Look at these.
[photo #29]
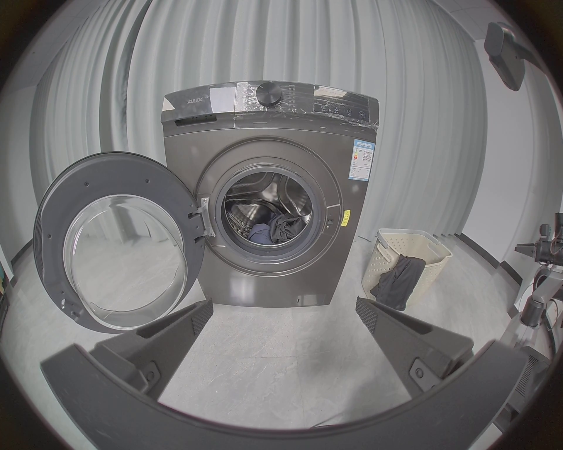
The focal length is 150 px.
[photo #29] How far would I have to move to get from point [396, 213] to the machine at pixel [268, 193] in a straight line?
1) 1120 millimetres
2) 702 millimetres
1) 1120 millimetres

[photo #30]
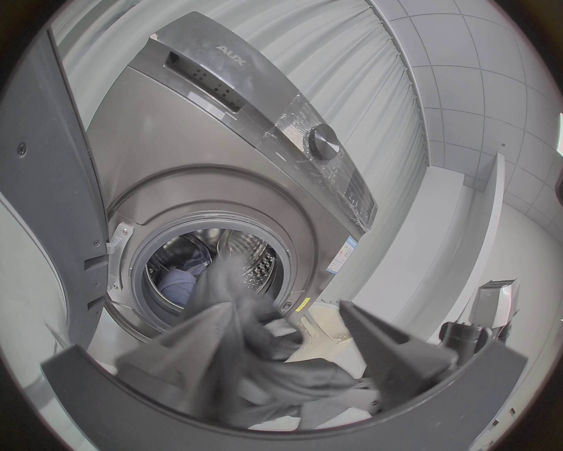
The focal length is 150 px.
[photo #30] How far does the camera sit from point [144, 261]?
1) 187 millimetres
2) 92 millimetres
1) 187 millimetres

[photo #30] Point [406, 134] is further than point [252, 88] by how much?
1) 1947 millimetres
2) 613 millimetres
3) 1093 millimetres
3) 1093 millimetres

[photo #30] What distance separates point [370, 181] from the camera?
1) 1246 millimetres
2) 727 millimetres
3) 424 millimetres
1) 1246 millimetres

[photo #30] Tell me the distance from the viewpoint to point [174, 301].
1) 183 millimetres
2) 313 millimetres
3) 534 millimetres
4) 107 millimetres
2) 313 millimetres

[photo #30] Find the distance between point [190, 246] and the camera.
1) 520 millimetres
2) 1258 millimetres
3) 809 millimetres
1) 520 millimetres

